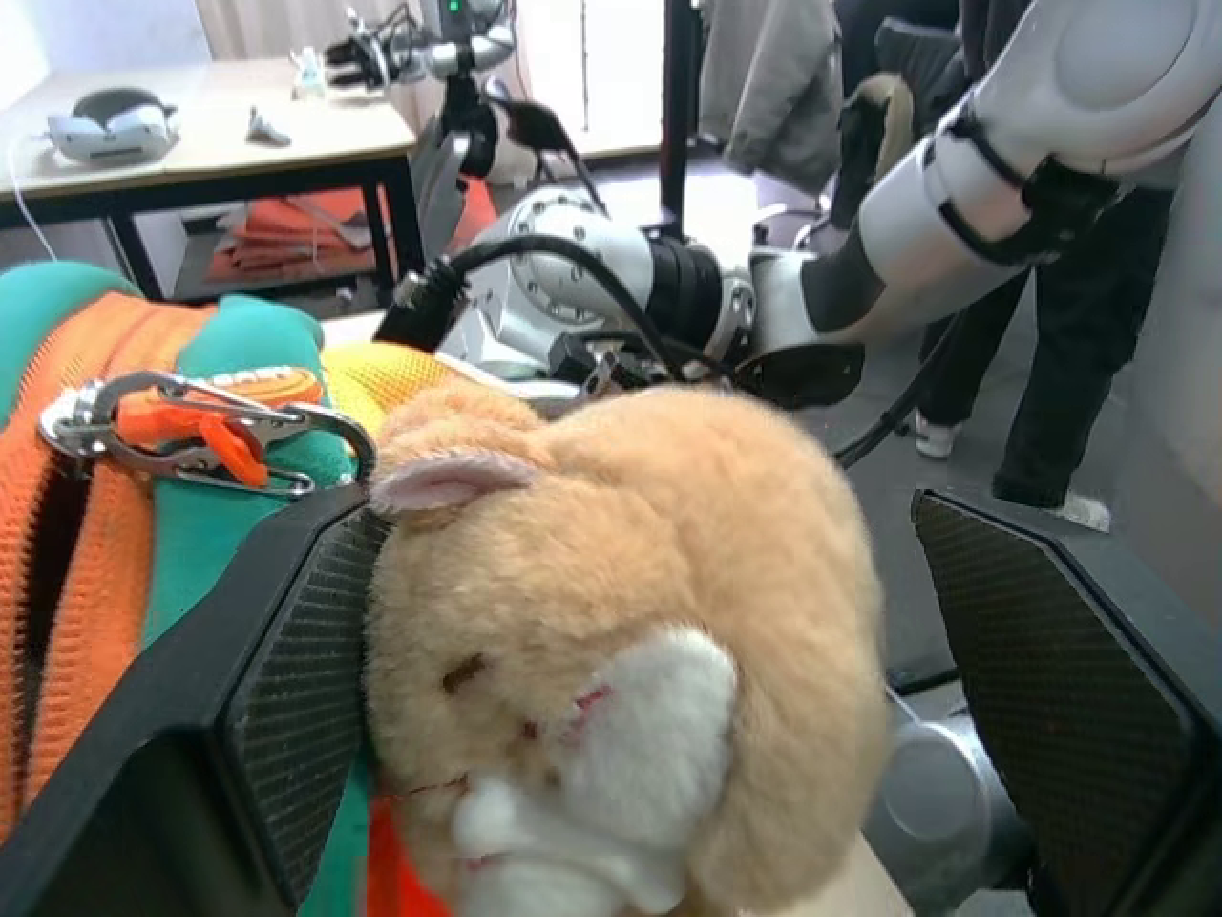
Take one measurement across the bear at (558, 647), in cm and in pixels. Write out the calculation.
Real size ≈ 5.9 cm
Edges: (369, 647), (881, 647)
Size in the image = 881 - 369 = 512 px
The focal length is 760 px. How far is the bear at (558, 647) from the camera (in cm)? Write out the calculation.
Distance = focal length · real size / size in the image = 760 · 5.9 / 512 = 8.8 cm
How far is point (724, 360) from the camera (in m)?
0.37
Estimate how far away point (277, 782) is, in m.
0.06
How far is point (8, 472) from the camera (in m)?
0.10
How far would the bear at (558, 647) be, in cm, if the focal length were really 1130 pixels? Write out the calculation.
Distance = focal length · real size / size in the image = 1130 · 5.9 / 512 = 13.0 cm
